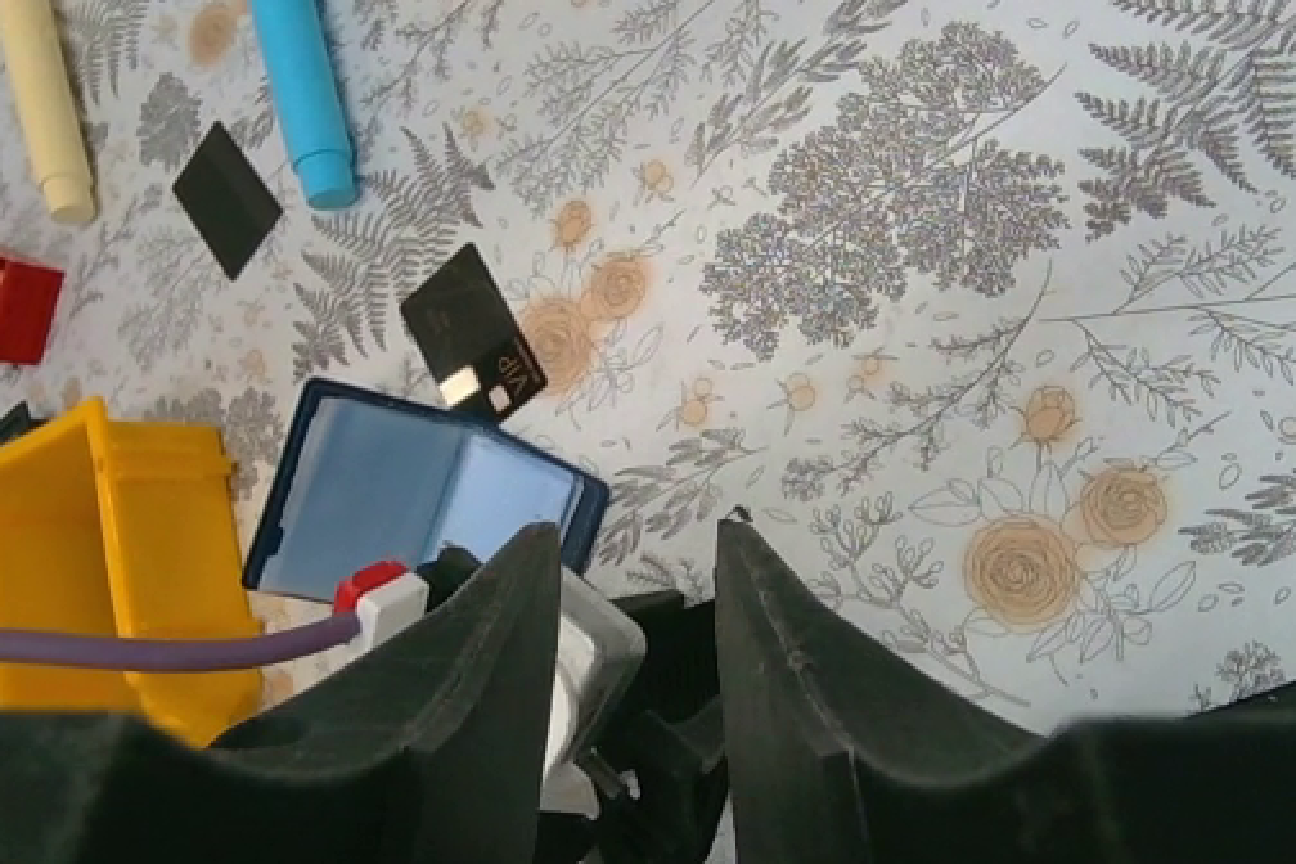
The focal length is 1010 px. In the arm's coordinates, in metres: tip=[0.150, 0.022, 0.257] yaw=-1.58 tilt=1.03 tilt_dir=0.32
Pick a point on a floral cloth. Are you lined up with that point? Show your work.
Floral cloth: at (955, 181)
Spot straight below the gripper: (966, 521)
Gap right in the picture ≈ -0.001 m
Gap up in the picture ≈ 0.127 m
Picture right, in the arm's axes = (cos(yaw), sin(yaw)) = (cos(-1.58), sin(-1.58)) = (-0.009, -1.000)
Picture up, in the arm's axes = (-sin(yaw), cos(yaw)) = (1.000, -0.009)
Move = gap right * picture right + gap up * picture up = -0.001 * (-0.009, -1.000) + 0.127 * (1.000, -0.009) = (0.127, 0.000) m
Goal = tip + move = (0.150, 0.022) + (0.127, 0.000) = (0.277, 0.022) m
Distance to move = sqrt(0.127^2 + 0.000^2) = 0.127 m
Lined up (within 0.02 m)? 0.127 >= 0.02, so no
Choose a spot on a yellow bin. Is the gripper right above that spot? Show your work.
Yellow bin: at (114, 541)
Spot straight below the gripper: (966, 521)
Gap right in the picture ≈ -0.376 m
Gap up in the picture ≈ -0.011 m
Picture right, in the arm's axes = (cos(yaw), sin(yaw)) = (cos(-1.58), sin(-1.58)) = (-0.009, -1.000)
Picture up, in the arm's axes = (-sin(yaw), cos(yaw)) = (1.000, -0.009)
Move = gap right * picture right + gap up * picture up = -0.376 * (-0.009, -1.000) + (-0.011) * (1.000, -0.009) = (-0.008, 0.376) m
Goal = tip + move = (0.150, 0.022) + (-0.008, 0.376) = (0.142, 0.398) m
Distance to move = sqrt((-0.008)^2 + 0.376^2) = 0.376 m
Lined up (within 0.02 m)? 0.376 >= 0.02, so no
